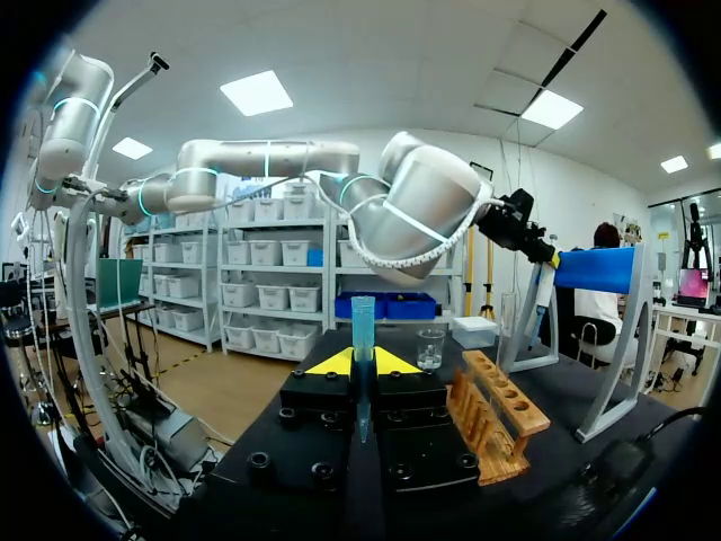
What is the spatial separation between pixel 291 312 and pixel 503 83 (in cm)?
293.5

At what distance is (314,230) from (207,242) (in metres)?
1.262

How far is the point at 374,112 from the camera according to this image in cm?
222.4

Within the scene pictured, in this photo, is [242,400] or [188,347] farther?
[188,347]

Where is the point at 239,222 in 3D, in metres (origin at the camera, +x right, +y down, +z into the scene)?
(-1.244, -0.408, 2.098)

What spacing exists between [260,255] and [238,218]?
1.566 ft

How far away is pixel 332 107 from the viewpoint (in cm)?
214.2

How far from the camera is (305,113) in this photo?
86.92 inches

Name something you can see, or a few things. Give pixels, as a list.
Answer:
- teal test tube (363, 321)

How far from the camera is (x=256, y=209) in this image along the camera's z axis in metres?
2.127

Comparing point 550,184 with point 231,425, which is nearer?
point 231,425

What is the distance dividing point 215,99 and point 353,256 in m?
2.239

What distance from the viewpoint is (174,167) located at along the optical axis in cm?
283.5

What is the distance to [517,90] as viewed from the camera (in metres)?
1.465

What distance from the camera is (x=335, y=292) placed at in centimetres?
218.9

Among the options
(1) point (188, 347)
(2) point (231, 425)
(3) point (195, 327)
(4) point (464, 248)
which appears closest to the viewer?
(2) point (231, 425)

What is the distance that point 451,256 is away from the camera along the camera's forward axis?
7.510 feet

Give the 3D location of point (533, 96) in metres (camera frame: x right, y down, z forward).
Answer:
(1.663, -1.655, 1.451)
